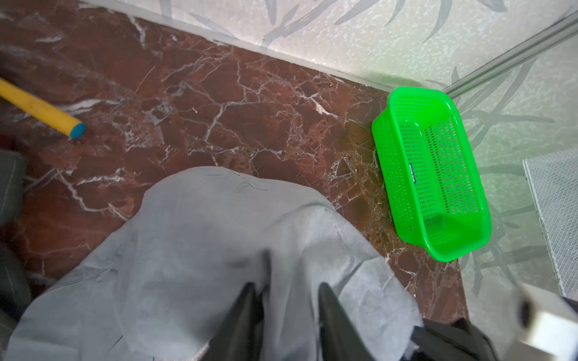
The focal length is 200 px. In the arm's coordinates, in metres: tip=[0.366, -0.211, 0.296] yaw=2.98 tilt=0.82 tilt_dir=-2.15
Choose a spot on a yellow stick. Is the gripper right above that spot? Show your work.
Yellow stick: pixel (63, 125)
Where the gripper would land: (218, 254)
Offset right in the image ≈ -0.223 m
Offset up in the image ≈ 0.166 m
Image right, in the arm's axes = (cos(yaw), sin(yaw)) = (cos(2.98), sin(2.98)) = (-0.987, 0.161)
Image up, in the arm's axes = (-sin(yaw), cos(yaw)) = (-0.161, -0.987)
Move = offset right × image right + offset up × image up = -0.223 × (-0.987, 0.161) + 0.166 × (-0.161, -0.987) = (0.193, -0.200) m
Goal = tip + move = (0.366, -0.211) + (0.193, -0.200) = (0.559, -0.411) m
Length of the move = √(0.193² + (-0.200)²) = 0.278 m
Lined up (within 0.02 m)? 0.278 ≥ 0.02, so no
